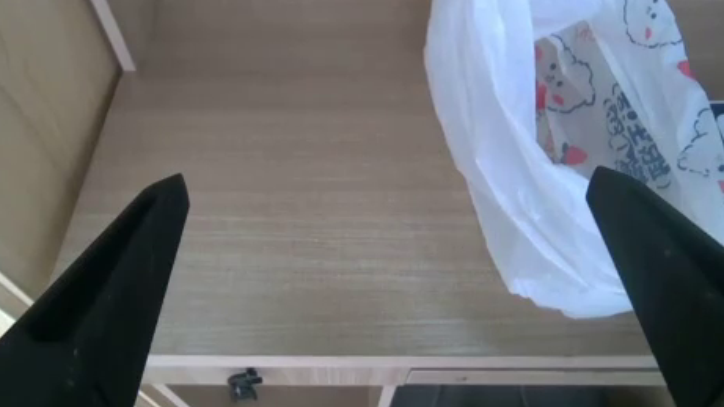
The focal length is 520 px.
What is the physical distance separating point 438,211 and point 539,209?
126 mm

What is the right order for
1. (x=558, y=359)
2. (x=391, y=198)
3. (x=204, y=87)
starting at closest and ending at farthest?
(x=558, y=359) → (x=391, y=198) → (x=204, y=87)

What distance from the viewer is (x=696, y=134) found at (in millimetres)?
437

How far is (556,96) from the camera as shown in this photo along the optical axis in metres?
0.582

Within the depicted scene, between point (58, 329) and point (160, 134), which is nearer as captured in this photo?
point (58, 329)

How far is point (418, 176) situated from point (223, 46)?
0.287m

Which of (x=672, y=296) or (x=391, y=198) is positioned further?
(x=391, y=198)

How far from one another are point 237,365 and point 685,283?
38.0 cm

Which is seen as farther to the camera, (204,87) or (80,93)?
(204,87)

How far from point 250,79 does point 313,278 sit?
0.849 ft

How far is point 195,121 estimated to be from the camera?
54.4 centimetres

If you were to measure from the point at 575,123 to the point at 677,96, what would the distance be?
11.5 centimetres

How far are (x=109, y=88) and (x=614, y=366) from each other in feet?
1.849

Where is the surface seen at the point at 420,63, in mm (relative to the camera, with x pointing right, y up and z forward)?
(65, 161, 613)

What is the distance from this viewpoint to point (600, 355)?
1.402 ft

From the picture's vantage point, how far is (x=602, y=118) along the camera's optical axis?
0.531m

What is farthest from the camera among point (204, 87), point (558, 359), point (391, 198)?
point (204, 87)

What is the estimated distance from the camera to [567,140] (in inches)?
21.83

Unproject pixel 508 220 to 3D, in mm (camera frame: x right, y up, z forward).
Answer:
(117, -14, 430)

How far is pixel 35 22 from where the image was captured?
43.8cm

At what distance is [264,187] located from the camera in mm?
500

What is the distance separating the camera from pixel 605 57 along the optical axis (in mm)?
524

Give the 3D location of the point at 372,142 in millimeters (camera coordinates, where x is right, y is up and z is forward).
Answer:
(9, 62, 541)
